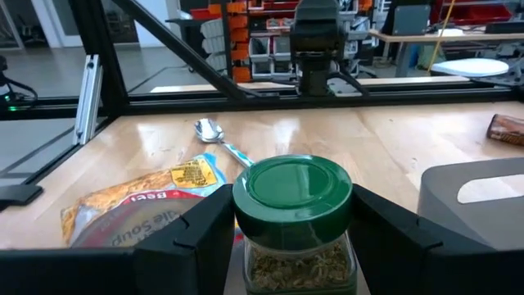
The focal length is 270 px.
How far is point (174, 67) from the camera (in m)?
4.14
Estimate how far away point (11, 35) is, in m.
4.47
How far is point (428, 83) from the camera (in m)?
0.52
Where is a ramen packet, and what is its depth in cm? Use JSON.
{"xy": [141, 204], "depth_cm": 19.5}
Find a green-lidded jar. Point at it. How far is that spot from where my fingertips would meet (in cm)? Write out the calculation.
Where the fingertips would meet: pixel (289, 194), depth ≈ 10.9 cm
Green-lidded jar: pixel (291, 191), depth ≈ 9.2 cm
Forward = object depth − fingertip depth = 9.2 − 10.9 = -1.7 cm
Right of the fingertips ≈ -0.1 cm
Down from the fingertips ≈ -0.4 cm
Total distance = √(forward² + right² + down²) = √((-1.7)² + (-0.1)² + (-0.4)²) = 1.7 cm
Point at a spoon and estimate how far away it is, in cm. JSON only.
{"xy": [210, 133], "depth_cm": 38.2}
